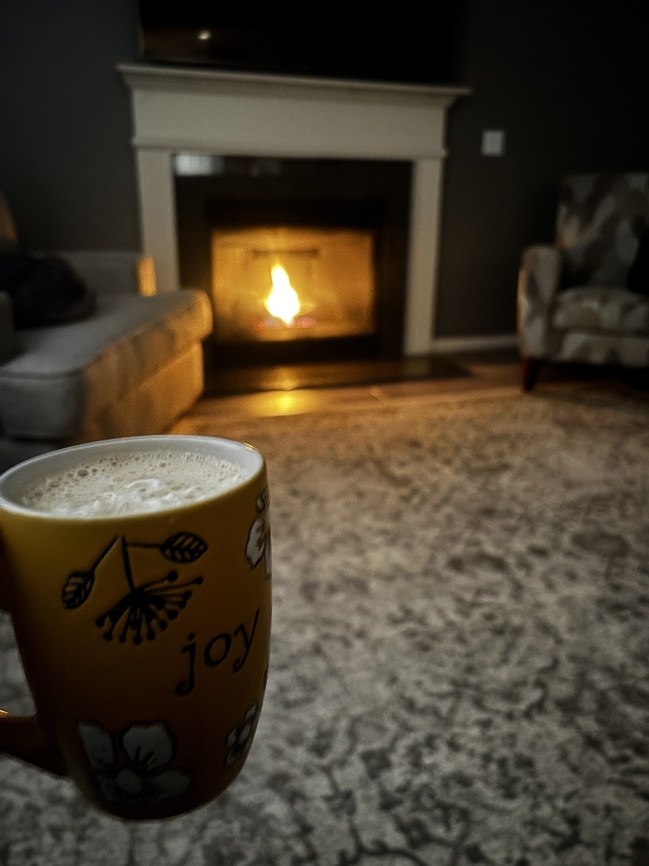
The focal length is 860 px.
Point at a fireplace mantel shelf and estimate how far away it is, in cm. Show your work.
Pixel: (284, 84)
Endpoints: (118, 69), (466, 95)
Size in pixels = sqrt((466 - 118)^2 + (95 - 69)^2) = 349 px
True size: about 146.2 cm
Distance = focal length * true size / size in pixels = 860 * 146.2 / 349 = 360.3 cm
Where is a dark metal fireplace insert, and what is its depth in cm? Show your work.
Pixel: (296, 255)
Endpoints: (177, 204), (403, 301)
Size in pixels = sqrt((403 - 177)^2 + (301 - 204)^2) = 246 px
True size: about 114.7 cm
Distance = focal length * true size / size in pixels = 860 * 114.7 / 246 = 401.0 cm
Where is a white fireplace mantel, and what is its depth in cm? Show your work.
Pixel: (292, 134)
Endpoints: (133, 113), (440, 184)
Size in pixels = sqrt((440 - 133)^2 + (184 - 113)^2) = 315 px
True size: about 135.1 cm
Distance = focal length * true size / size in pixels = 860 * 135.1 / 315 = 368.8 cm
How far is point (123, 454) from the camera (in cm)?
135.5
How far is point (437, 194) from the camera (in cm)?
405.5
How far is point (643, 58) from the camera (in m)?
4.247
